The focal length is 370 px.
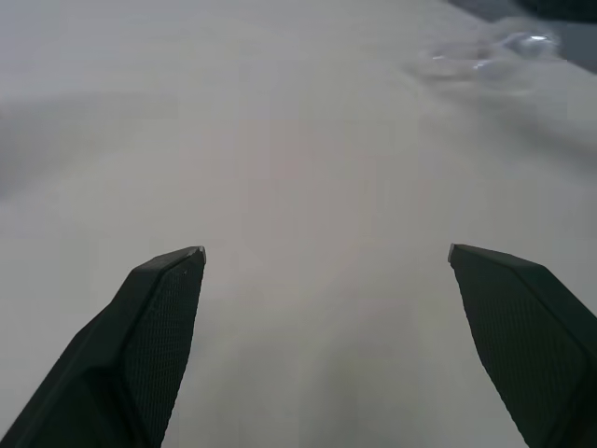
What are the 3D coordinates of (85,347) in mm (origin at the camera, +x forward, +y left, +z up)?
(59, 34, -20)

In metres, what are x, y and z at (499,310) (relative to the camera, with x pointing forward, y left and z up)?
(0.079, -0.043, -0.018)

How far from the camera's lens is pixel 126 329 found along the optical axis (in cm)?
6.1

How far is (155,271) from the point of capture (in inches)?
2.92

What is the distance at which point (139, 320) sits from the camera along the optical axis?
63 mm

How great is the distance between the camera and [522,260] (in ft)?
0.262

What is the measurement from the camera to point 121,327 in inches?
2.42

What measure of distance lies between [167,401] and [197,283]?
31 mm

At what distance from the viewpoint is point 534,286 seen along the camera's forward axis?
0.229 feet

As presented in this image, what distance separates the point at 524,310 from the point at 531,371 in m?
0.011

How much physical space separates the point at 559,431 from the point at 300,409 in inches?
2.34

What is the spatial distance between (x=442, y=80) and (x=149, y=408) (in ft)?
1.467

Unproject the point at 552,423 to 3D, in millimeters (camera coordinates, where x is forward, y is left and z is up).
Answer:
(62, -43, -34)

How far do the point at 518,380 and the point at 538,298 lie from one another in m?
0.017

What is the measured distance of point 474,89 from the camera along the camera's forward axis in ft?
1.374

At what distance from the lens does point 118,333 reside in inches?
2.38

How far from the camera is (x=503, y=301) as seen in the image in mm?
78
